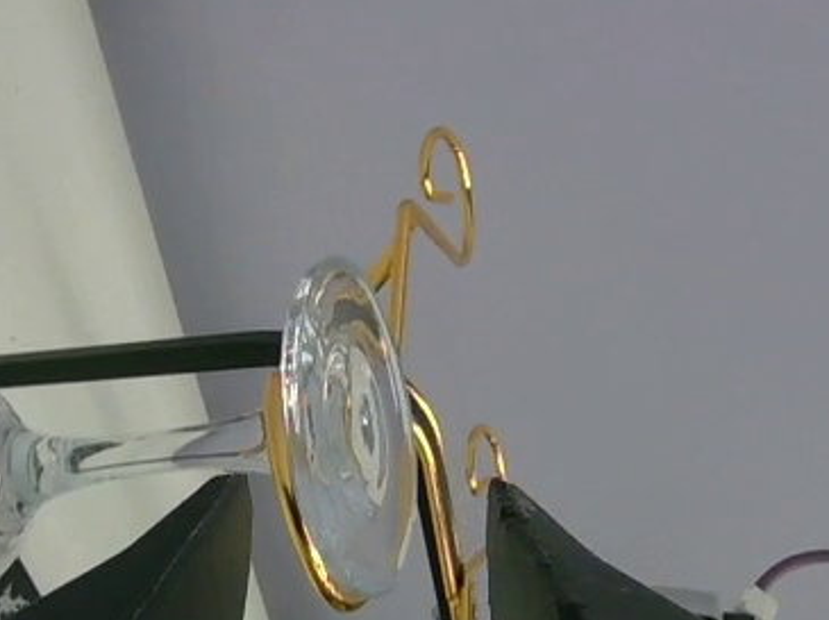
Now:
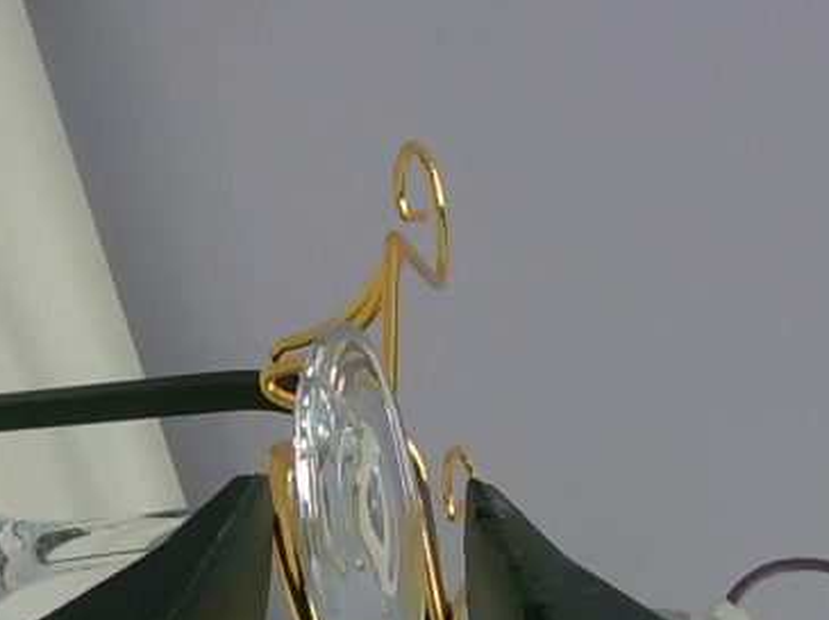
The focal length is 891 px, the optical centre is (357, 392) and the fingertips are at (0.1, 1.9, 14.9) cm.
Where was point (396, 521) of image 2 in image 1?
[387, 434]
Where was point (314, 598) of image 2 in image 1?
[301, 506]
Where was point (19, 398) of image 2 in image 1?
[66, 354]
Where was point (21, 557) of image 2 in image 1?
[55, 468]
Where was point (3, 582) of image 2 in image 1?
[39, 489]
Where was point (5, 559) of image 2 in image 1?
[42, 469]
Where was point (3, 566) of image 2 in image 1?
[39, 475]
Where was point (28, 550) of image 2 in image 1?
[62, 462]
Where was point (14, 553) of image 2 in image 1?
[49, 464]
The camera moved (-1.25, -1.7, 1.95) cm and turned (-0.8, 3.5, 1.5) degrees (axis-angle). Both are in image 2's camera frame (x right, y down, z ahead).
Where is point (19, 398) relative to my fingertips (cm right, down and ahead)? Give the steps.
Match in image 1: (66, 354)
Lens distortion: small
Corrected for the turn = (66, 354) rotated by (0.8, -3.5, -1.5) degrees = (3, 349)
Shift in y = 349 - 398 = -49 px
Pixels from centre = 349 - 392 = -43 px
Depth = (focal length * move down - pixels from centre * move ahead) / shift = (891 * (-1.7) - (-43) * 1.95) / (-49) = (-1514.7 - (-83.85)) / (-49) = -1430.85 / (-49) = 29.2 cm
Right of the camera = (x - centre x) * depth / focal length = (19 - 357) * 29.2 / 891 = -11.1 cm
Down from the camera = (y - centre y) * depth / focal length = (398 - 392) * 29.2 / 891 = 0.2 cm
Offset = (right, down, depth) - fingertips = (-11.1, 0.2, 29.2) - (0.1, 1.9, 14.9) = (-11.2, -1.7, 14.3) cm
Between the fingers? no
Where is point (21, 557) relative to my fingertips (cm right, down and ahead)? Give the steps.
Match in image 1: (55, 468)
Lens distortion: small
Corrected for the turn = (55, 468) rotated by (0.8, -3.5, -1.5) degrees = (-5, 466)
Shift in y = 466 - 557 = -91 px
Pixels from centre = 466 - 392 = 74 px
Depth = (focal length * move down - pixels from centre * move ahead) / shift = (891 * (-1.7) - 74 * 1.95) / (-91) = (-1514.7 - 144.3) / (-91) = -1659 / (-91) = 18.2 cm
Right of the camera = (x - centre x) * depth / focal length = (21 - 357) * 18.2 / 891 = -6.9 cm
Down from the camera = (y - centre y) * depth / focal length = (557 - 392) * 18.2 / 891 = 3.4 cm
Offset = (right, down, depth) - fingertips = (-6.9, 3.4, 18.2) - (0.1, 1.9, 14.9) = (-7.0, 1.5, 3.3) cm
Between the fingers? no
